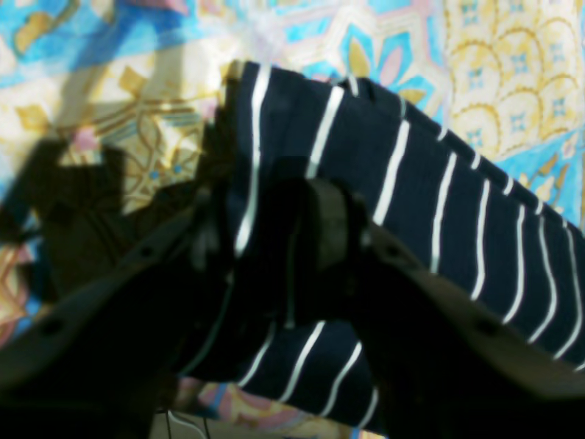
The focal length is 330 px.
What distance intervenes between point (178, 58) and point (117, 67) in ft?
0.07

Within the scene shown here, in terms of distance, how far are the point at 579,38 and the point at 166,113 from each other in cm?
21.7

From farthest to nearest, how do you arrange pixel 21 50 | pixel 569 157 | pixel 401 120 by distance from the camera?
pixel 569 157, pixel 401 120, pixel 21 50

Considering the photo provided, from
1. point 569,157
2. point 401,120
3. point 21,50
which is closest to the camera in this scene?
point 21,50

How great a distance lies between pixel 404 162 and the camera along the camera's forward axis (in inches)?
5.57

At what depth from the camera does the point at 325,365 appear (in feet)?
0.48

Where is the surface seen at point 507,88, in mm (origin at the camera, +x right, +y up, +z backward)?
(109, 66, -172)

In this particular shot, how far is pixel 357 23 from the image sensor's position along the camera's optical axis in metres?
0.14

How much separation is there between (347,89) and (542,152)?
0.13 m

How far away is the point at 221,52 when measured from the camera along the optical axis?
0.12m

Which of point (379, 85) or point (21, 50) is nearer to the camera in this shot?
point (21, 50)

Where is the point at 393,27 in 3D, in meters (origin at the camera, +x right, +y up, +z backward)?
(0.043, 0.081, -0.143)

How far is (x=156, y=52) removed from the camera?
109 mm

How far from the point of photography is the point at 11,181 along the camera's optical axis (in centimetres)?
10.4

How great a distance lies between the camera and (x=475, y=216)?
0.537 ft

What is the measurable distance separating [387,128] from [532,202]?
0.11 meters

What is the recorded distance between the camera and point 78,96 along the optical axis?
0.341ft

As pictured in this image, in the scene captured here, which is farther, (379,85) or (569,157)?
(569,157)

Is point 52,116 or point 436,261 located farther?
point 436,261

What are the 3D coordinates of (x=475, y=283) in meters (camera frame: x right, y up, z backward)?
(0.092, -0.032, -0.169)

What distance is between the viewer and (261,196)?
0.365ft

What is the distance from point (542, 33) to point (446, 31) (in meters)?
0.06

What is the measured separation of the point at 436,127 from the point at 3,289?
0.613 feet
